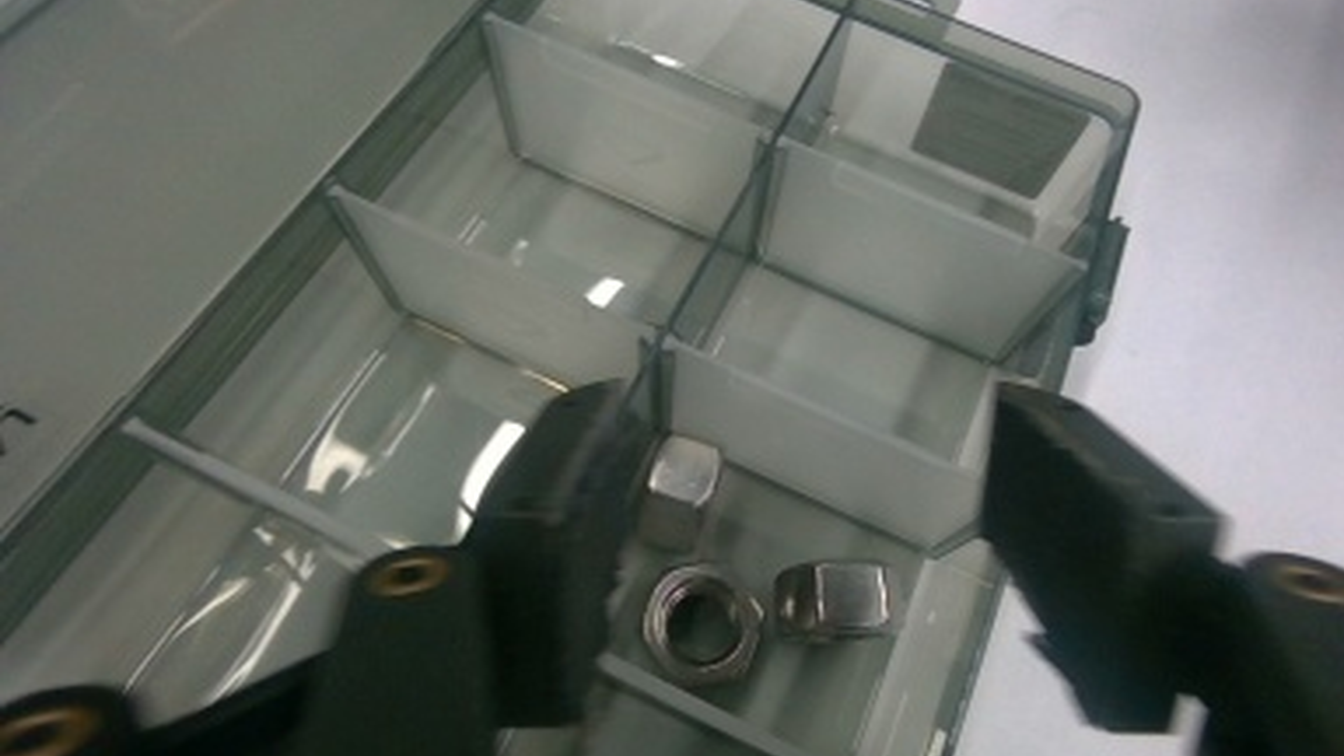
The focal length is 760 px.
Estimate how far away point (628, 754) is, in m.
0.14
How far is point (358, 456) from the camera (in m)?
0.15
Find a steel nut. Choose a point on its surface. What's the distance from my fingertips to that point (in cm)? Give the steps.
Where the fingertips would meet: pixel (807, 442), depth ≈ 11.4 cm
Steel nut: pixel (701, 614), depth ≈ 14.6 cm
Forward = object depth - fingertip depth = 14.6 - 11.4 = 3.2 cm
Right of the fingertips ≈ -1.7 cm
Down from the fingertips ≈ 3.5 cm
Straight-line distance = √(forward² + right² + down²) = √(3.2² + (-1.7)² + 3.5²) = 5.0 cm
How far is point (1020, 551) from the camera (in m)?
0.09
